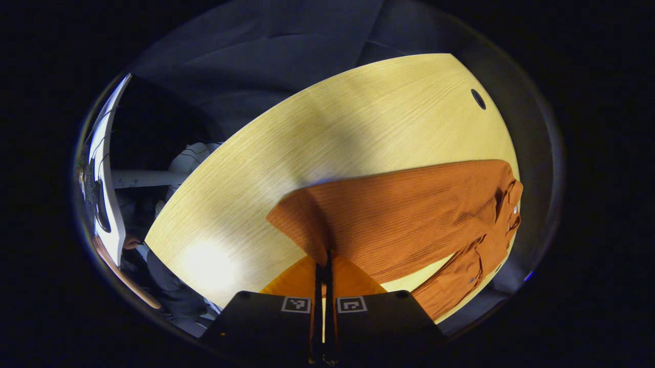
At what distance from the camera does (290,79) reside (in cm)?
50.0

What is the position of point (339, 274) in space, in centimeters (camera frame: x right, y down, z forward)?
(0.9, 6.9, 9.9)

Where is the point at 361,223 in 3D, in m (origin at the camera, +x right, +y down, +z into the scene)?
(0.031, 0.038, 0.142)

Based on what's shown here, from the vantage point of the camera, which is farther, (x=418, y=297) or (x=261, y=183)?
(x=418, y=297)

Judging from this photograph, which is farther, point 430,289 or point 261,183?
point 430,289

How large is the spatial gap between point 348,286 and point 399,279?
130 millimetres

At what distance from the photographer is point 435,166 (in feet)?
0.51

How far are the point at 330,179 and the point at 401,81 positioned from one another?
16.7 cm

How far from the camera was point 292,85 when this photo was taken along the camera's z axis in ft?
1.77

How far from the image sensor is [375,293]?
73 millimetres

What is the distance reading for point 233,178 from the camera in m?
0.12

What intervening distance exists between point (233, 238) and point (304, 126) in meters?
0.13

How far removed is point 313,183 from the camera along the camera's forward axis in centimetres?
13.6

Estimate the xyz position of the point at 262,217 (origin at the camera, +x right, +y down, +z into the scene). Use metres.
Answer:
(-0.054, 0.029, 0.128)

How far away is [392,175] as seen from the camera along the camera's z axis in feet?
0.48

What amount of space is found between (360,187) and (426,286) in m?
0.22

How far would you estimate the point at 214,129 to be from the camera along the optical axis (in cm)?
66.1

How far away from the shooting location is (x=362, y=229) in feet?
0.47

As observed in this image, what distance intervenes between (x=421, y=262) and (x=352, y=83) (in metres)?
0.25

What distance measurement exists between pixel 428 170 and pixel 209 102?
0.84m

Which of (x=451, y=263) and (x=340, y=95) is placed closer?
(x=340, y=95)
